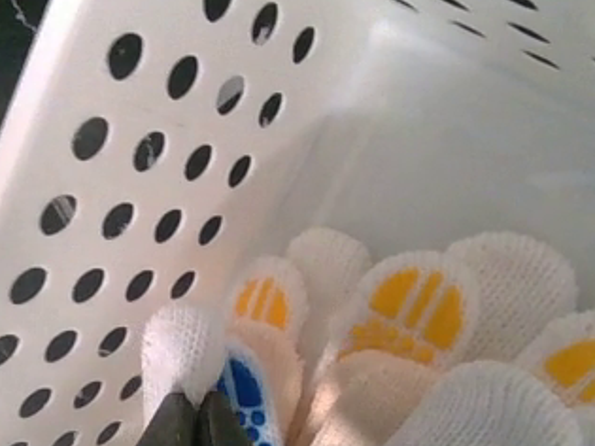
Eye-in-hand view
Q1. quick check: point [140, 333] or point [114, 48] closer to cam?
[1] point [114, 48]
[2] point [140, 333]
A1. 1

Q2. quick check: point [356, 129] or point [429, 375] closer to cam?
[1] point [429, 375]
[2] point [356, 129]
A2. 1

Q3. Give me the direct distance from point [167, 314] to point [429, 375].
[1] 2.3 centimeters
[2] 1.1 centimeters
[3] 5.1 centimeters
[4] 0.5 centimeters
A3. 3

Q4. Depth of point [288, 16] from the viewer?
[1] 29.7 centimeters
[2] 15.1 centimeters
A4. 2

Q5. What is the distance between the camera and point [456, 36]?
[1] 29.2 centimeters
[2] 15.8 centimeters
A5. 2

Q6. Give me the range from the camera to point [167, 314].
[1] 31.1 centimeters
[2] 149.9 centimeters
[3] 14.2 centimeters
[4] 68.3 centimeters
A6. 3

